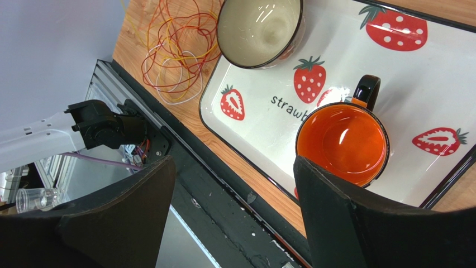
Operator: With the beige bowl seen at (260, 29) as the fixed target, is the mug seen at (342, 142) moved down or up in the image?
Robot: Up
Operator: Judging by the camera view, is the tray seen at (422, 61) farther away than 40 cm from the gripper's fingertips, straight-line? Write 1 for yes and 0 for no.
Robot: 0
Operator: To reach the tray seen at (422, 61), which way would the beige bowl seen at (260, 29) need to slide across the image, right or left?
Robot: Right
